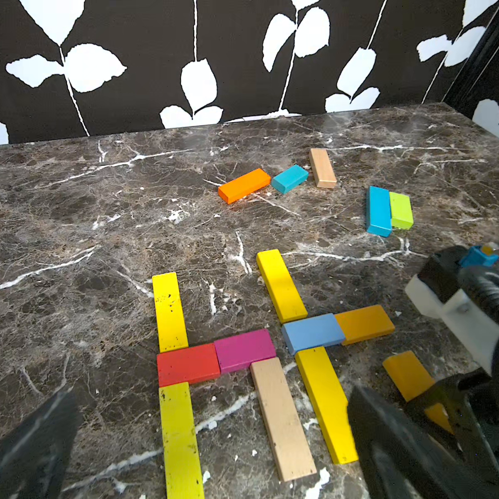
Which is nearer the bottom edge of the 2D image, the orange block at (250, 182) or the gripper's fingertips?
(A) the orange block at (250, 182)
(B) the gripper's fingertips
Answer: B
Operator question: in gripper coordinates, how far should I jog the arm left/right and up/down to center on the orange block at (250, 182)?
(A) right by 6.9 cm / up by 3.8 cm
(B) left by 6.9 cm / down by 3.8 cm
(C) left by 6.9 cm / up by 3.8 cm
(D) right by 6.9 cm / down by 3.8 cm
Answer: D
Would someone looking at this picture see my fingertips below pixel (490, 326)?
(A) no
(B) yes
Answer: B
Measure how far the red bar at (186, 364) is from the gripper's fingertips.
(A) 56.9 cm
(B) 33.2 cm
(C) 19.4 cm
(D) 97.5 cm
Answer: C
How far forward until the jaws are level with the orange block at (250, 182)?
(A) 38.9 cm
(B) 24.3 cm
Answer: A
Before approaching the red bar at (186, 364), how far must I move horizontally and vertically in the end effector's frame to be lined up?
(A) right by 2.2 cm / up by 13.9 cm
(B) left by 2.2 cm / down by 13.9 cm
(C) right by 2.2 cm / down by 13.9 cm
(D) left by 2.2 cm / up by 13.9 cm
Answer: B
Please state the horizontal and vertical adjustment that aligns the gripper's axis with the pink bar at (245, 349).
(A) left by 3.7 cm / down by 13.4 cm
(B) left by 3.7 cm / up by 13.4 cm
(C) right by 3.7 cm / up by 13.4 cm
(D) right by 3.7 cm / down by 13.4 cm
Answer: D
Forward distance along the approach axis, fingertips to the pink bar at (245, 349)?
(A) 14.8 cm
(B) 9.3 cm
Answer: A
